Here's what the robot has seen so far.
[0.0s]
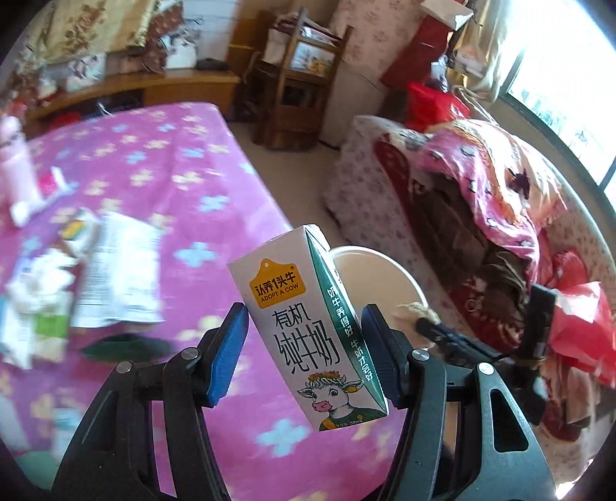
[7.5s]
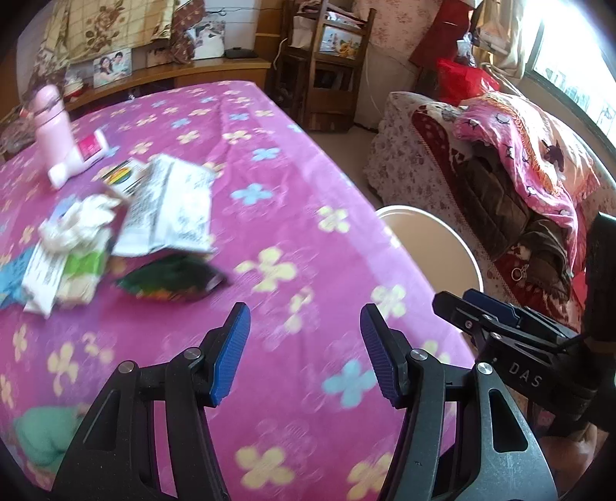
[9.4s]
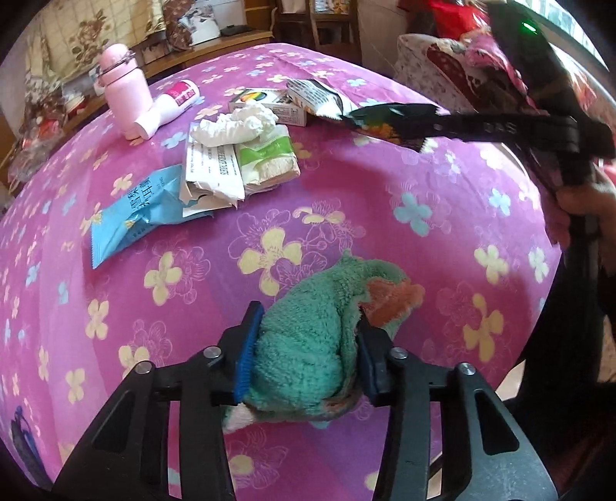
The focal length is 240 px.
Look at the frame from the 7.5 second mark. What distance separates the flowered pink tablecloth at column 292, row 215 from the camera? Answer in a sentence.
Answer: From where the picture was taken, the flowered pink tablecloth at column 292, row 215 is about 24.9cm away.
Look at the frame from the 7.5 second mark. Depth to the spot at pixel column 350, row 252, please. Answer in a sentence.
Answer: The scene depth at the spot at pixel column 350, row 252 is 23.4cm.
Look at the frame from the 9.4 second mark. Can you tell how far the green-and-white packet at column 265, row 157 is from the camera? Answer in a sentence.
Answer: Looking through the camera, the green-and-white packet at column 265, row 157 is about 19.1cm away.
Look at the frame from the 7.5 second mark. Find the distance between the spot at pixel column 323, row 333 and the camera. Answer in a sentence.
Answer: From the lens, the spot at pixel column 323, row 333 is about 17.9cm away.
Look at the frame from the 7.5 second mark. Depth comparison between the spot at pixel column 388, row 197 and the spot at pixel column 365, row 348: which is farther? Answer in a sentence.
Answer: As for the spot at pixel column 388, row 197 and the spot at pixel column 365, row 348, the farther away is the spot at pixel column 388, row 197.
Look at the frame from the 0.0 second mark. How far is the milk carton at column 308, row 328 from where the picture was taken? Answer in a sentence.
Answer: The milk carton at column 308, row 328 appears at a camera distance of 11.1cm.
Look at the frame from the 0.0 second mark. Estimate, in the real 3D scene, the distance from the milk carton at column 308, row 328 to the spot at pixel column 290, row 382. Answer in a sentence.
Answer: The segment joining the milk carton at column 308, row 328 and the spot at pixel column 290, row 382 has a length of 3.4cm.
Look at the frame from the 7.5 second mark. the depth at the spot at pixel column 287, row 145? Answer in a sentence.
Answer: From the lens, the spot at pixel column 287, row 145 is about 34.1cm away.
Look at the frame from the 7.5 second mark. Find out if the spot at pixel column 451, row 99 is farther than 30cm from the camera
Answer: yes
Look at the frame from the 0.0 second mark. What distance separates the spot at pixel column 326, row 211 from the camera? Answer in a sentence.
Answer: The z-distance from the camera to the spot at pixel column 326, row 211 is 112.3cm.
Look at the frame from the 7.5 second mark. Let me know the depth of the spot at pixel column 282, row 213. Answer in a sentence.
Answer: The distance from the camera to the spot at pixel column 282, row 213 comes out to 24.8cm.
